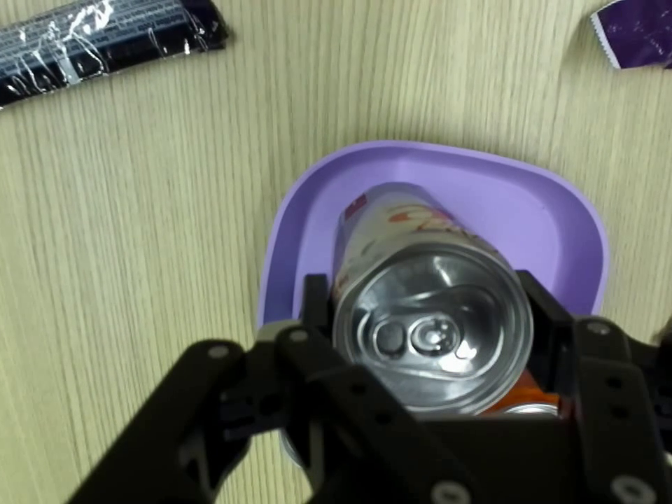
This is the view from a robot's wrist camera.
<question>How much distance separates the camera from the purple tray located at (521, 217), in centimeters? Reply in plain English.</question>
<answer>The camera is separated from the purple tray located at (521, 217) by 29.6 cm.</answer>
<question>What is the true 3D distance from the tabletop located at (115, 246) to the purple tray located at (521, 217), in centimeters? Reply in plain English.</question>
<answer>The straight-line distance between the tabletop located at (115, 246) and the purple tray located at (521, 217) is 24.4 cm.</answer>
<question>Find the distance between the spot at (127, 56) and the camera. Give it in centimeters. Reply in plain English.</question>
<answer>The spot at (127, 56) is at a depth of 25.9 cm.</answer>
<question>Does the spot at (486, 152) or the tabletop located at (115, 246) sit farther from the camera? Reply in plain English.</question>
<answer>Comparing the spot at (486, 152) with the tabletop located at (115, 246), the object at greater depth is the tabletop located at (115, 246).</answer>
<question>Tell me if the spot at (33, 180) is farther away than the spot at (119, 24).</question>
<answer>Yes</answer>
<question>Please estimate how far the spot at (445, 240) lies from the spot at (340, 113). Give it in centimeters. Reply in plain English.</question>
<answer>Measured point to point, the spot at (445, 240) and the spot at (340, 113) are 16.1 cm apart.</answer>
